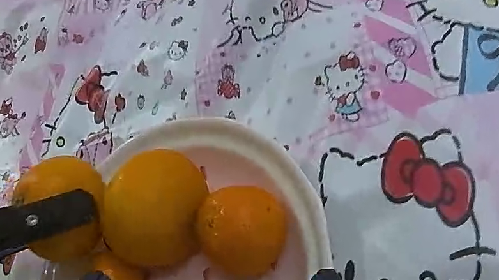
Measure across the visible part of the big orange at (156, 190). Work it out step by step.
Actual size ≈ 6.3 cm
Opposite edges: (143, 267), (164, 149)
Apparent size = √((164 − 143)² + (267 − 149)²) = 120 px
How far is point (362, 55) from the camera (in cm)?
18.6
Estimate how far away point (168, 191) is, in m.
0.192
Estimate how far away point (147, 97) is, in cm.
27.3
